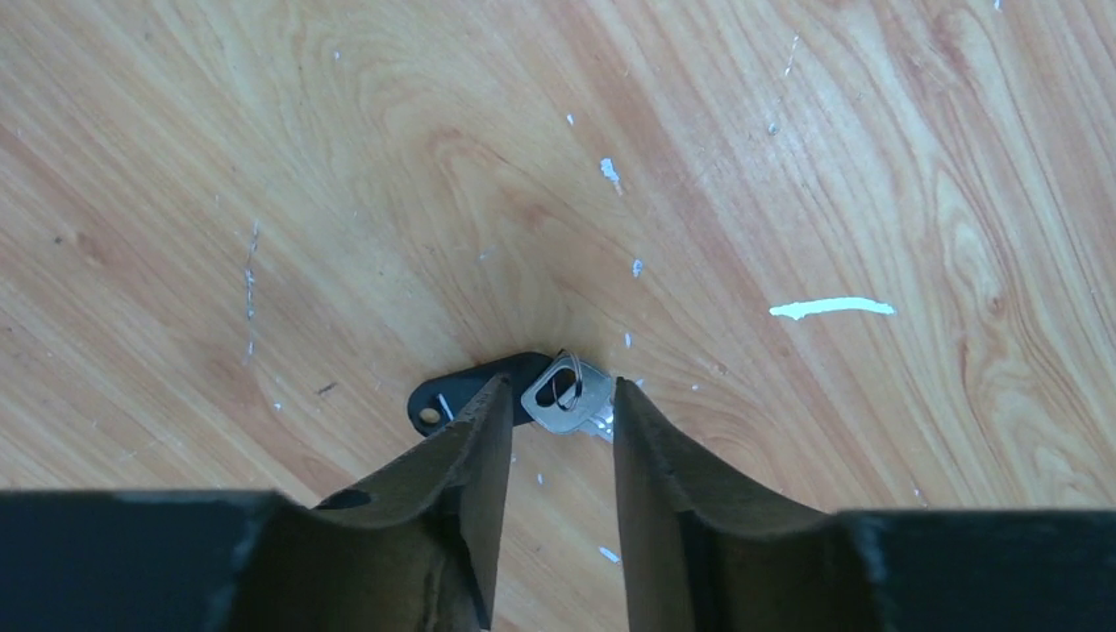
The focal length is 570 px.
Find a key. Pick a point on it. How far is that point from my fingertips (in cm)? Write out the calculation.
Where the fingertips would meet: pixel (562, 388), depth ≈ 14.9 cm
Key: pixel (567, 398), depth ≈ 15.9 cm
Forward = object depth − fingertip depth = 15.9 − 14.9 = 1.0 cm
Right of the fingertips ≈ 0.1 cm
Down from the fingertips ≈ 0.4 cm
Total distance = √(forward² + right² + down²) = √(1.0² + 0.1² + 0.4²) = 1.1 cm
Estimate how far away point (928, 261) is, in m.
0.15
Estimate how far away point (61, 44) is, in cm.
13.4
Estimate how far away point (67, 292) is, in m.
0.16
